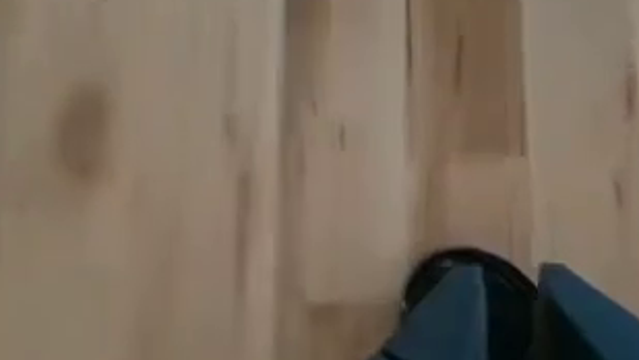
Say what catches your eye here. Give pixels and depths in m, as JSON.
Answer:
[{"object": "small dark plate", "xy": [507, 321], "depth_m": 0.221}]

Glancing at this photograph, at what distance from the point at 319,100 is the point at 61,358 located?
119 mm

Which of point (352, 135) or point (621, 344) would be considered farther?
point (352, 135)

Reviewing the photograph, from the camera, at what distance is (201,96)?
0.25 m

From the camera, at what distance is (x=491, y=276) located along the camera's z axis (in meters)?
0.23

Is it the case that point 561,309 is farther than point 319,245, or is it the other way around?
point 319,245

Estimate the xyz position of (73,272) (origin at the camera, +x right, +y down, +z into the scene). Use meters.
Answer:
(-0.079, 0.030, 0.238)

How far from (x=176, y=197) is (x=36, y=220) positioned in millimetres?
45

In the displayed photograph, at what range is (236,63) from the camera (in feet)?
0.82

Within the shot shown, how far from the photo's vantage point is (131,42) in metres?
0.25

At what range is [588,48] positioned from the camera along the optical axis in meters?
0.24

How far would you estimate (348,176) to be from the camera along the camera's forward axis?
9.37 inches

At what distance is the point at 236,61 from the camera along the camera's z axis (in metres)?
0.25

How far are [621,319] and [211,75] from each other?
0.638 ft

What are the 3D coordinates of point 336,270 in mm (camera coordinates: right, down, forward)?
(7, 31, 232)

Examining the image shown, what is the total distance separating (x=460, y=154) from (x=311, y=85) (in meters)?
0.06

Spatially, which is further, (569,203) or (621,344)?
(569,203)

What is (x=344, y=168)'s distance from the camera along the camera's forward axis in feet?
0.78
